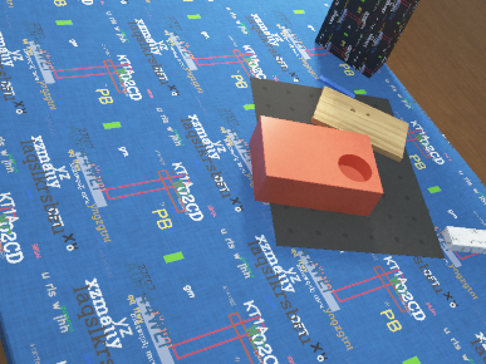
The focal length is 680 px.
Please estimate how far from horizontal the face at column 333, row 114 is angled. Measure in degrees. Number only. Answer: 0
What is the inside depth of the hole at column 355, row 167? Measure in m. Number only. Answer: 0.022
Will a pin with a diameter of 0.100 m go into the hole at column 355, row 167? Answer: no
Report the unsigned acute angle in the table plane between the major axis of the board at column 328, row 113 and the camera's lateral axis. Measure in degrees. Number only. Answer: 18
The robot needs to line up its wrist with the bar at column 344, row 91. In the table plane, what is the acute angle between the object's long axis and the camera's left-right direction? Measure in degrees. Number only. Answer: 28
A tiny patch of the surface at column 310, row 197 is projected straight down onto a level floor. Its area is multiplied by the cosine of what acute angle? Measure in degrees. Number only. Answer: 90
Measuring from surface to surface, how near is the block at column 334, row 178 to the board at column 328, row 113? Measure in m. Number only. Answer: 0.032
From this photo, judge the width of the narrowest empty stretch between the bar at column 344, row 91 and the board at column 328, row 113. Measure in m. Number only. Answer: 0.010
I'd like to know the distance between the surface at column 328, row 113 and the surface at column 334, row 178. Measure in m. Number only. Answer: 0.168
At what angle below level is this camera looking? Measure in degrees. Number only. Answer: 46
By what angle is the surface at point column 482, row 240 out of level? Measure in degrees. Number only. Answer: 1
